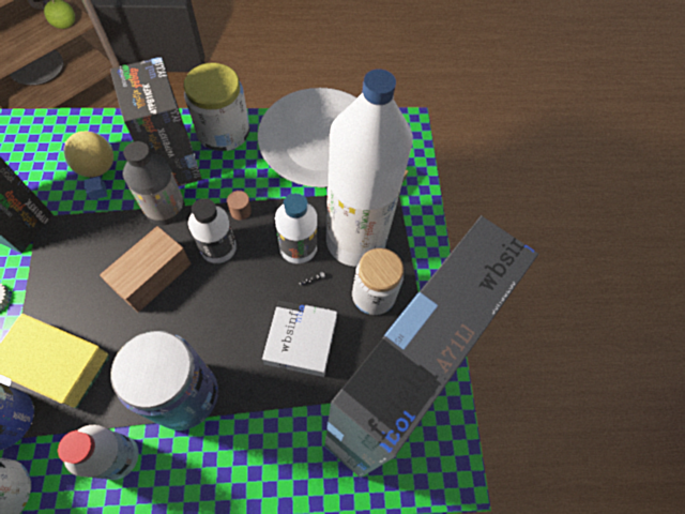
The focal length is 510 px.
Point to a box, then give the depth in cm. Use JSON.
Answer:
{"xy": [425, 348], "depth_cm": 36.8}

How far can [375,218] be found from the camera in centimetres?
61.2

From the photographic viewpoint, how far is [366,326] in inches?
27.16

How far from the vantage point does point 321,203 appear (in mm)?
771

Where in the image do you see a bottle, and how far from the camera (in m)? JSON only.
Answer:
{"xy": [212, 231], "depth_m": 0.650}

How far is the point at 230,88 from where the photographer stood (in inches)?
28.56

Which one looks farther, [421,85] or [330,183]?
[421,85]

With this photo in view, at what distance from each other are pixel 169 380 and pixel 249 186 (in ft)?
1.19

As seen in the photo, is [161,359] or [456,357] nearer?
[456,357]

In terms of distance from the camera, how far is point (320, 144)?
2.689ft

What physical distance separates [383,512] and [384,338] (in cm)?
32.8

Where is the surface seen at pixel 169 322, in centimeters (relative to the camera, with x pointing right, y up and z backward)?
(-23.1, -8.8, -67.9)

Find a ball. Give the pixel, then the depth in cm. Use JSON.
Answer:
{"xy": [88, 153], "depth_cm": 72.5}

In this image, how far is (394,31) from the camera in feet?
6.38

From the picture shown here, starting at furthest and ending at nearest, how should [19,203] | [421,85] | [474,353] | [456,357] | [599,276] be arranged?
[421,85] → [599,276] → [474,353] → [19,203] → [456,357]

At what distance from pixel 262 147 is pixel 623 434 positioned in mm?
1195

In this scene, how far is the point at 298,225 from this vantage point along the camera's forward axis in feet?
2.11

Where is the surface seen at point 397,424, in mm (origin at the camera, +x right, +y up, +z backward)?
(37, -114, -344)

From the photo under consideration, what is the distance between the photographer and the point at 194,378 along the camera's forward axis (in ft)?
1.73

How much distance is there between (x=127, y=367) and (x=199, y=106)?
1.272 feet
